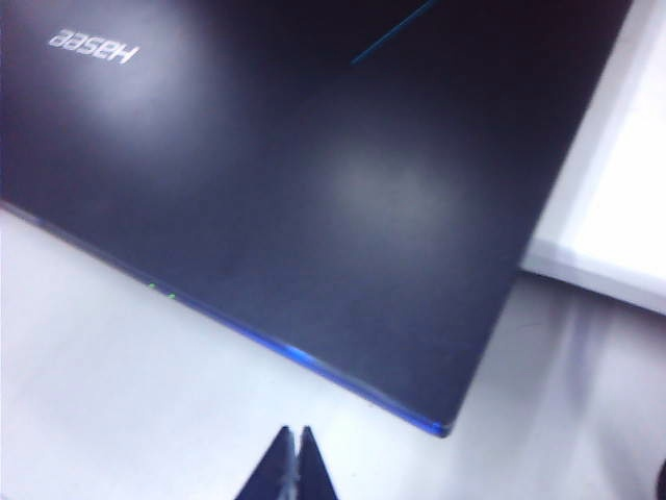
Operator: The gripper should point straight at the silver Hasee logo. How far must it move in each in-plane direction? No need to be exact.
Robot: 98 mm to the left, 51 mm up.
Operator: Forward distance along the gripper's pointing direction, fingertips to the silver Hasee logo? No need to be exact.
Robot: ~145 mm.
